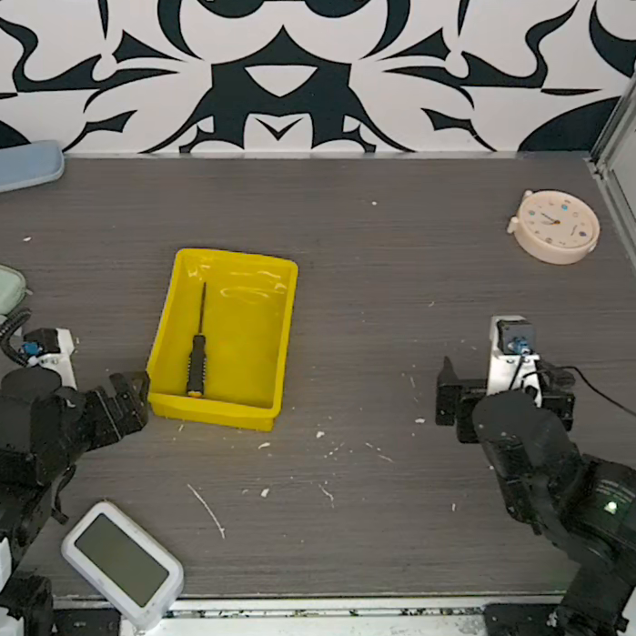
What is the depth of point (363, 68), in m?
1.145
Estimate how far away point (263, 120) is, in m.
1.225
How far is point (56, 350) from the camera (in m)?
0.766
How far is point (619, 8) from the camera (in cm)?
105.6
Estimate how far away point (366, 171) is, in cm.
126.9
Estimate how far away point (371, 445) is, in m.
0.899
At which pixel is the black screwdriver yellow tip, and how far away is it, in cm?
(197, 365), 94.5 cm
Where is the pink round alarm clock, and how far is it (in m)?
(554, 227), 1.101 m
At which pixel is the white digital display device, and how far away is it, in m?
(110, 548), 0.781 m
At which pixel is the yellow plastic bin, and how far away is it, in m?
(249, 310), 1.039 m
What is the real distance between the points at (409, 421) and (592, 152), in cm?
67.7
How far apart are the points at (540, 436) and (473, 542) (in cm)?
33.0
